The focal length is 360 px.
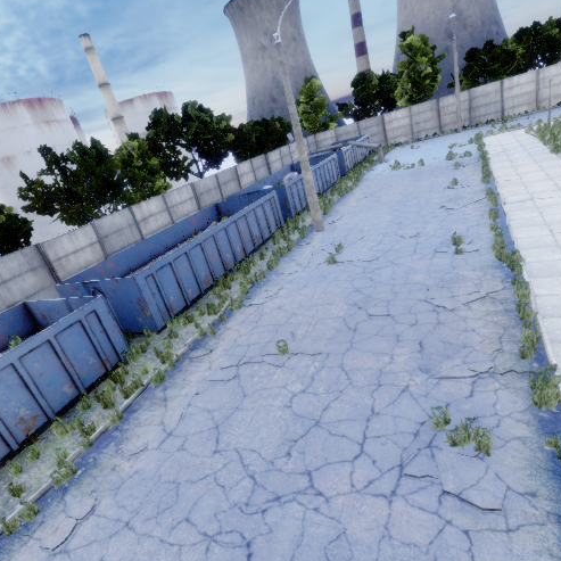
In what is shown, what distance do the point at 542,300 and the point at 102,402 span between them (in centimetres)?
1103

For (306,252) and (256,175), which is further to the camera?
(256,175)

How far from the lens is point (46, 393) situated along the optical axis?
29.4 feet

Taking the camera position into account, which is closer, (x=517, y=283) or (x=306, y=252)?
(x=517, y=283)

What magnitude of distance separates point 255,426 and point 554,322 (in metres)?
6.70

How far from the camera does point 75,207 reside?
68.6 ft

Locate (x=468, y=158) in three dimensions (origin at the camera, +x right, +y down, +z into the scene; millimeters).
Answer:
(12919, -8350, 26254)

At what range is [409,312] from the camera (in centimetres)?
982

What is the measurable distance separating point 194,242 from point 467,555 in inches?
496

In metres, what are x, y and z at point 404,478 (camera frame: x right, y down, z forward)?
(1.88, 3.02, 5.48)

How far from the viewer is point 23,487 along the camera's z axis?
7.27m

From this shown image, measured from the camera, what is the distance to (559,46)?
125ft

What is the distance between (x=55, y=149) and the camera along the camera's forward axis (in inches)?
1853

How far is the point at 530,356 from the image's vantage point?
23.3 feet

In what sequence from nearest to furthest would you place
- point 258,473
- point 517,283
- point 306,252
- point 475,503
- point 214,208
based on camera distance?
point 475,503, point 258,473, point 517,283, point 306,252, point 214,208

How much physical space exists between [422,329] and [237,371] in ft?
15.5

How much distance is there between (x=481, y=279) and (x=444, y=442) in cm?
619

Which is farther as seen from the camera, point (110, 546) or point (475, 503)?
point (110, 546)

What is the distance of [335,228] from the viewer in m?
19.2

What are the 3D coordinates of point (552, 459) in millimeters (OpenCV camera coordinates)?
(3857, 2553, 5233)

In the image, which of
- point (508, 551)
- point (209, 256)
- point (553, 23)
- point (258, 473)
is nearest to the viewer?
point (508, 551)

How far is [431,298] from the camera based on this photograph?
398 inches

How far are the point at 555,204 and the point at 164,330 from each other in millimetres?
15188
